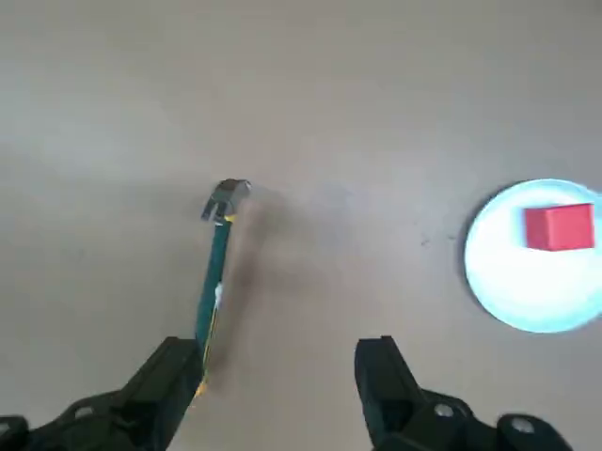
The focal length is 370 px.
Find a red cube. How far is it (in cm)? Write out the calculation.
Position in the image: (562, 227)
Endpoints: (558, 206), (562, 249)
Apparent size = sqrt((562 - 558)**2 + (249 - 206)**2) = 43 px
True size ~ 4.8 cm
Depth = focal length * true size / apparent size = 370 * 4.8 / 43 = 41.3 cm
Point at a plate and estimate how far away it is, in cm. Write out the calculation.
Position in the image: (536, 290)
Endpoints: (533, 180), (533, 332)
Apparent size = 332 - 180 = 152 px
True size ~ 18.5 cm
Depth = focal length * true size / apparent size = 370 * 18.5 / 152 = 45.0 cm
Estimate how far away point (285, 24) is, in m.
0.459
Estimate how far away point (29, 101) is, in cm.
49.1
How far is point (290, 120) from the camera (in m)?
0.464
